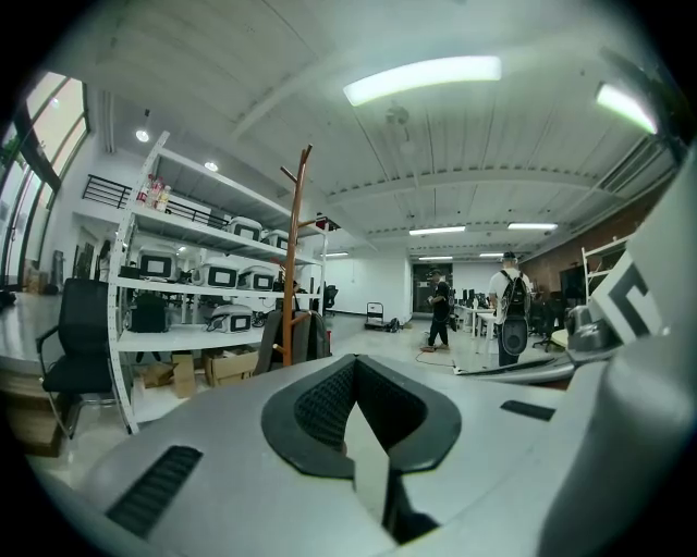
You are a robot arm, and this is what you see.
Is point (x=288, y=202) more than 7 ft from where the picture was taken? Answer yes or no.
Yes
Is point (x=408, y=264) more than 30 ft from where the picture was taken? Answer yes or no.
No
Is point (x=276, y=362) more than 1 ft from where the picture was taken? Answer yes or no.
Yes
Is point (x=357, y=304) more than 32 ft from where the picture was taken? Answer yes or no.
No
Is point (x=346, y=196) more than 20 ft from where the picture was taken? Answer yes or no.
No
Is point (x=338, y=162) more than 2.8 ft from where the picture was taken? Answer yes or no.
Yes
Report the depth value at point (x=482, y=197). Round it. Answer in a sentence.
Point (x=482, y=197) appears at a camera distance of 8 ft.
